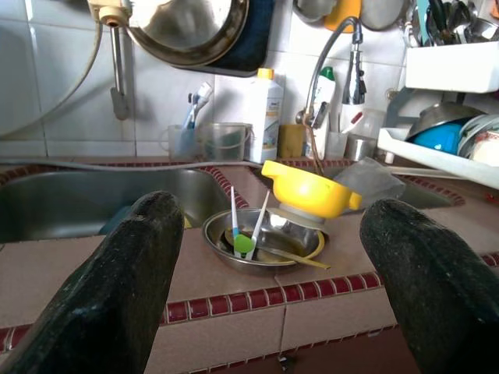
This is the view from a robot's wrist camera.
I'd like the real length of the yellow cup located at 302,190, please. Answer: Around 117 millimeters, longest side.
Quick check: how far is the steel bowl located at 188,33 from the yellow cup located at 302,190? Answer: Straight line: 436 millimeters.
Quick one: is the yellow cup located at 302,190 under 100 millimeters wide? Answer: Yes
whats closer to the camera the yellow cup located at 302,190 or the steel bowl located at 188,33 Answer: The yellow cup sits closer.
